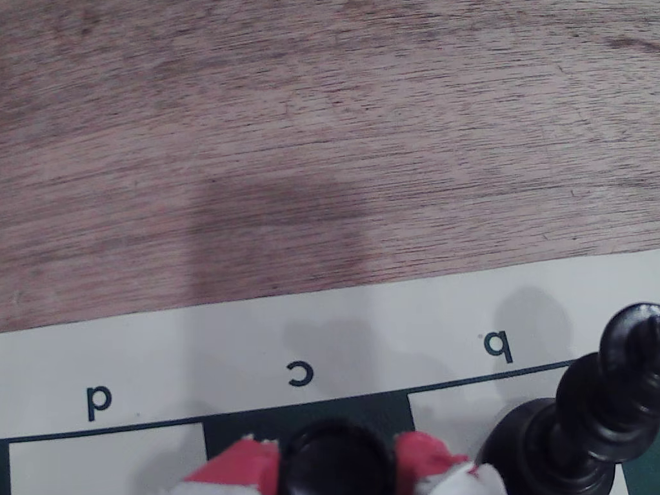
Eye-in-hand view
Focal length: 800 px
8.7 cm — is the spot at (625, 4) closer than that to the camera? no
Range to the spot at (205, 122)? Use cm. 17.8
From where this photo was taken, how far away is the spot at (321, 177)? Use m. 0.170
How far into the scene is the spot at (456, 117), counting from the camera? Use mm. 181
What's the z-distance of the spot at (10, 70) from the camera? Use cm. 18.8
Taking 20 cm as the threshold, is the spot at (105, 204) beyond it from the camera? no
